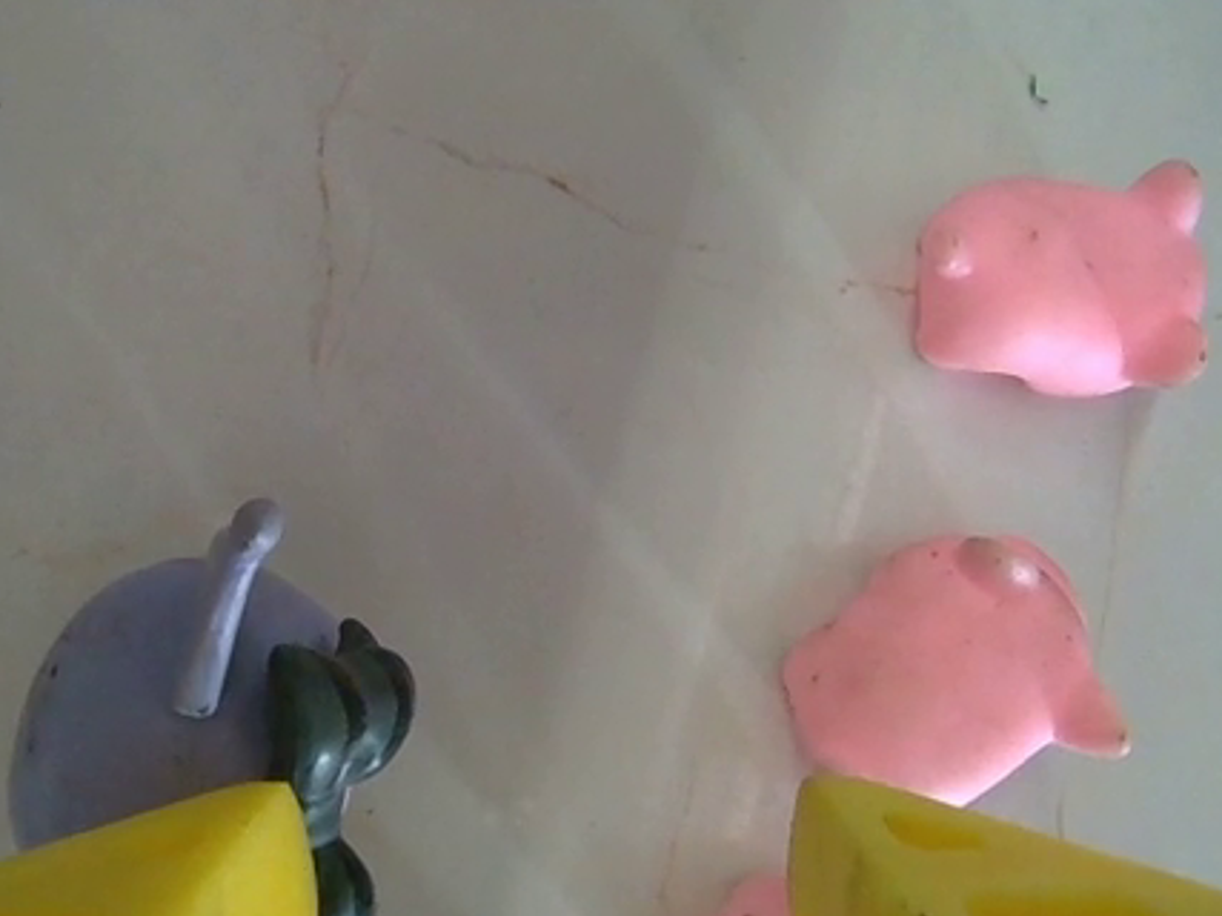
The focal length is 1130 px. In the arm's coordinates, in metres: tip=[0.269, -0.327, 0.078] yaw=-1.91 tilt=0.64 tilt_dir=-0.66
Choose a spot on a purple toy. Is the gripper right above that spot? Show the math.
Purple toy: pixel (164, 708)
Going straight down, the gripper lands at: (437, 745)
Offset right in the picture ~ -0.032 m
Offset up in the picture ~ 0.011 m
Picture right, in the arm's axes = (cos(yaw), sin(yaw)) = (cos(-1.91), sin(-1.91)) = (-0.333, -0.943)
Picture up, in the arm's axes = (-sin(yaw), cos(yaw)) = (0.943, -0.333)
Move = offset right * picture right + offset up * picture up = -0.032 * (-0.333, -0.943) + 0.011 * (0.943, -0.333) = (0.021, 0.027) m
New position = tip + move = (0.269, -0.327) + (0.021, 0.027) = (0.290, -0.300) m
Length of the move = sqrt(0.021**2 + 0.027**2) = 0.034 m
Lined up (within 0.02 m)? 0.034 >= 0.02, so no
